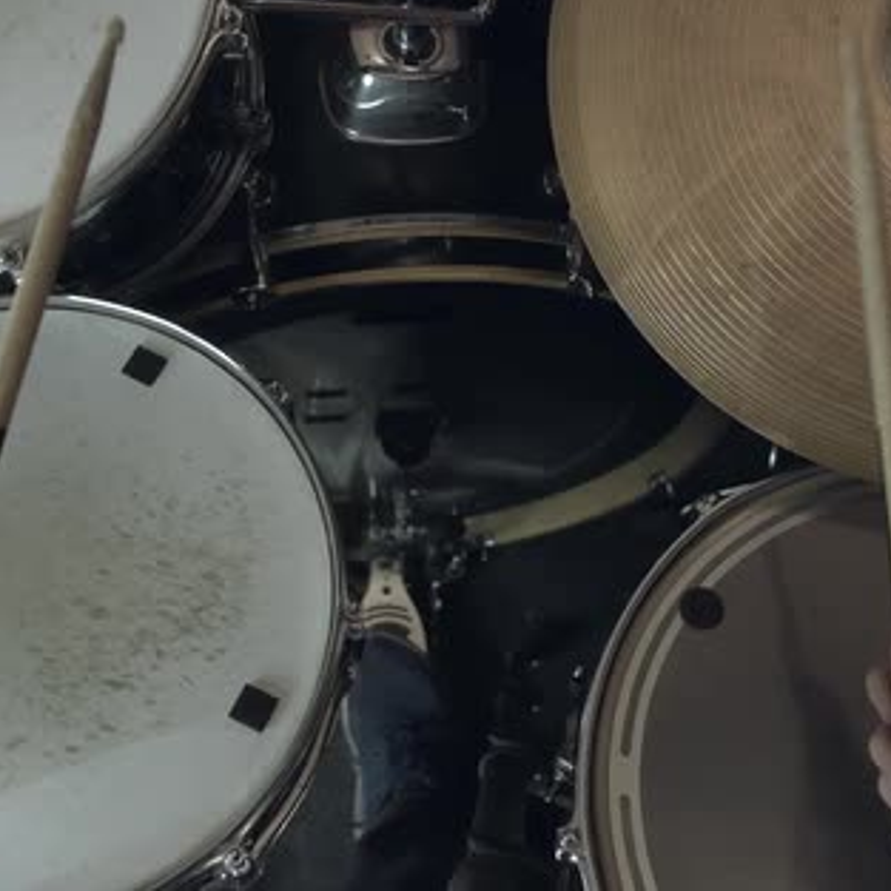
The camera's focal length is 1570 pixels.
**Question:** Tell me how far into the scene point <505, 362> sits, measured from the camera.
(A) 57.3cm
(B) 122.3cm
**Answer:** B

**Question:** camera to the chrome hardware at pixel <405, 86> distance pls
(A) 429.3cm
(B) 886.2cm
(C) 208.0cm
(D) 100.8cm
**Answer:** D

**Question:** Which one is closer to the lens, the wooden drumstick at pixel <12, 360> or the drum lug at pixel <257, 243>, in this image?
(A) the wooden drumstick
(B) the drum lug
**Answer:** A

**Question:** distance from camera to the bass drum at pixel <451, 368>?
(A) 16.7cm
(B) 32.4cm
(C) 121.5cm
(D) 62.7cm
**Answer:** C

